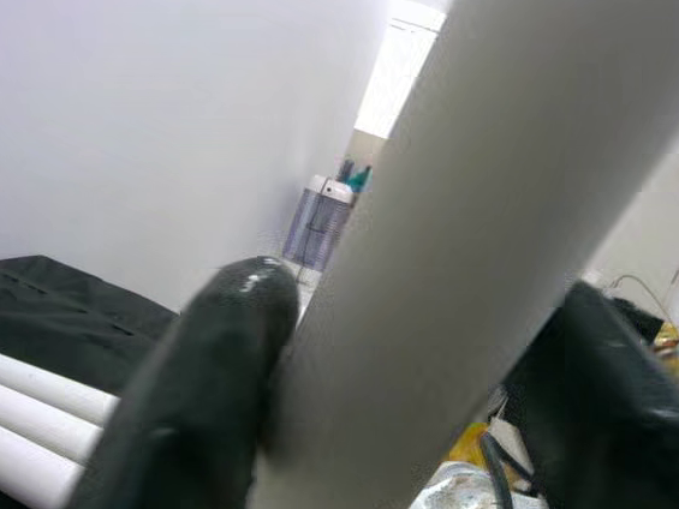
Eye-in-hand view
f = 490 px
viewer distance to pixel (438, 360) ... 6.5 centimeters
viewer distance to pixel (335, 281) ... 6.9 centimeters
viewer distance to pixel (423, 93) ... 6.0 centimeters
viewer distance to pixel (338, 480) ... 7.7 centimeters
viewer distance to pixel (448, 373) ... 6.6 centimeters
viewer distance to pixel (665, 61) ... 6.0 centimeters
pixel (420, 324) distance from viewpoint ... 6.3 centimeters
